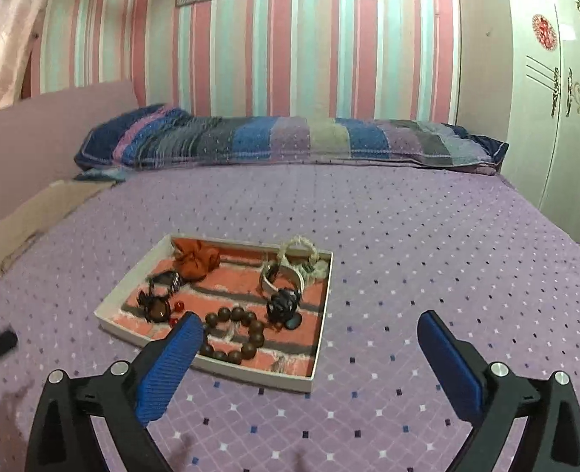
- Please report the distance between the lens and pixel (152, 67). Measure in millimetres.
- 1409 mm
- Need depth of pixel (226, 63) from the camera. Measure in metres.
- 1.40 m
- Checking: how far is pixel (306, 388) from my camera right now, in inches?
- 10 in
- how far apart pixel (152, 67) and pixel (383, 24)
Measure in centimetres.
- 158 cm
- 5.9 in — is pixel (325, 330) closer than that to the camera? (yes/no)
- no
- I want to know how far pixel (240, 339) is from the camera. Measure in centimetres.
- 33 cm
